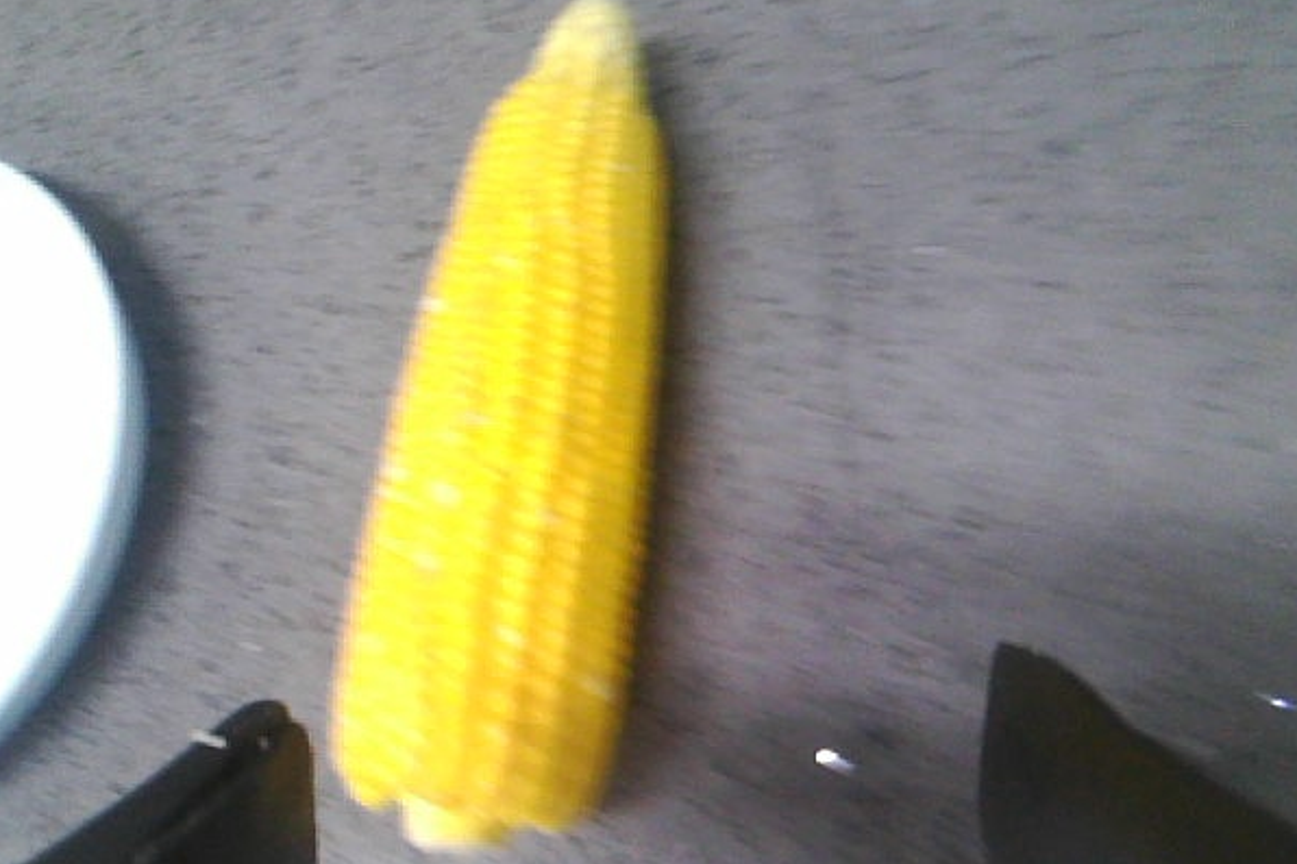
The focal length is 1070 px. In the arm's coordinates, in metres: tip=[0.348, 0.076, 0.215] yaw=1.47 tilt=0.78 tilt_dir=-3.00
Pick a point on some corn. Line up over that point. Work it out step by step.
Corn: at (492, 595)
Where the gripper would land: (781, 835)
Error right in the picture ≈ -0.041 m
Error up in the picture ≈ 0.038 m
Picture right, in the arm's axes = (cos(yaw), sin(yaw)) = (cos(1.47), sin(1.47)) = (0.101, 0.995)
Picture up, in the arm's axes = (-sin(yaw), cos(yaw)) = (-0.995, 0.101)
Move = error right × picture right + error up × picture up = -0.041 × (0.101, 0.995) + 0.038 × (-0.995, 0.101) = (-0.042, -0.037) m
Goal = tip + move = (0.348, 0.076) + (-0.042, -0.037) = (0.306, 0.039) m
Distance to move = √((-0.042)² + (-0.037)²) = 0.056 m
Already lined up (within 0.02 m)? 0.056 ≥ 0.02, so no
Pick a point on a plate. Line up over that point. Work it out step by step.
Plate: at (42, 384)
Where the gripper would land: (781, 835)
Error right in the picture ≈ -0.176 m
Error up in the picture ≈ 0.113 m
Picture right, in the arm's axes = (cos(yaw), sin(yaw)) = (cos(1.47), sin(1.47)) = (0.101, 0.995)
Picture up, in the arm's axes = (-sin(yaw), cos(yaw)) = (-0.995, 0.101)
Move = error right × picture right + error up × picture up = -0.176 × (0.101, 0.995) + 0.113 × (-0.995, 0.101) = (-0.130, -0.164) m
Goal = tip + move = (0.348, 0.076) + (-0.130, -0.164) = (0.218, -0.088) m
Distance to move = √((-0.130)² + (-0.164)²) = 0.209 m
Already lined up (within 0.02 m)? 0.209 ≥ 0.02, so no
